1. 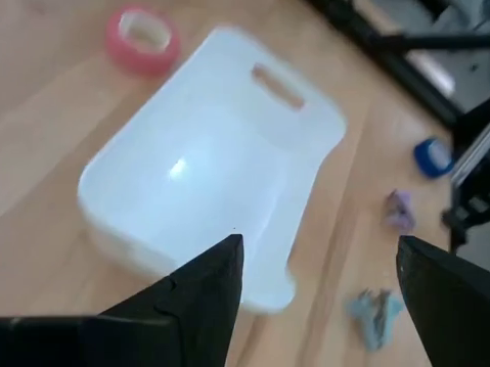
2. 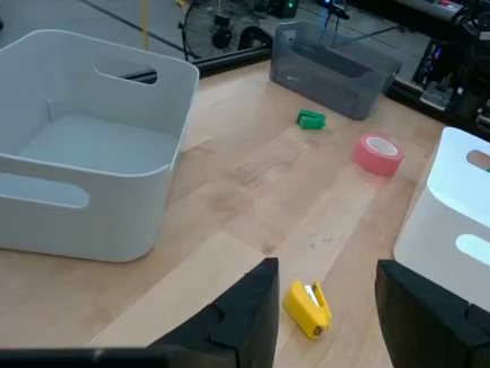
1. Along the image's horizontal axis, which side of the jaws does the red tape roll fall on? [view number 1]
Left.
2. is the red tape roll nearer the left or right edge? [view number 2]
Right.
